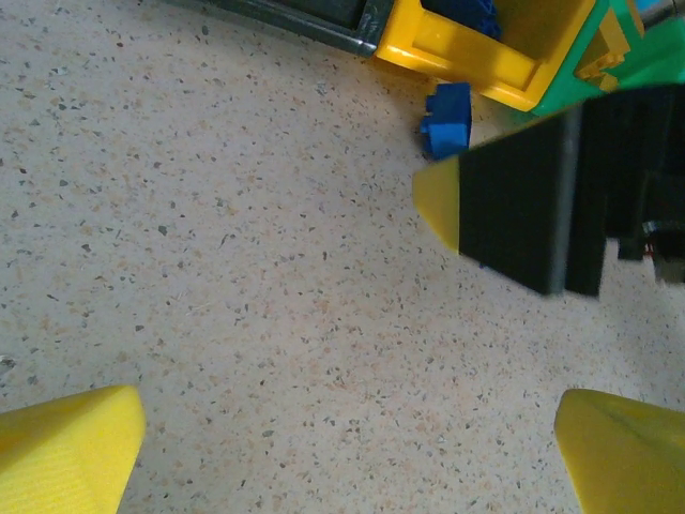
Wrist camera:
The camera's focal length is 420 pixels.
> Turning the camera which way, right or left, would succeed in moving the yellow bin at pixel (512, 72) toward the centre of the frame? Format: JSON
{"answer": "right"}
> From the camera's own point of view, is the yellow bin at pixel (512, 72) toward its right or left? Format: JSON
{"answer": "right"}
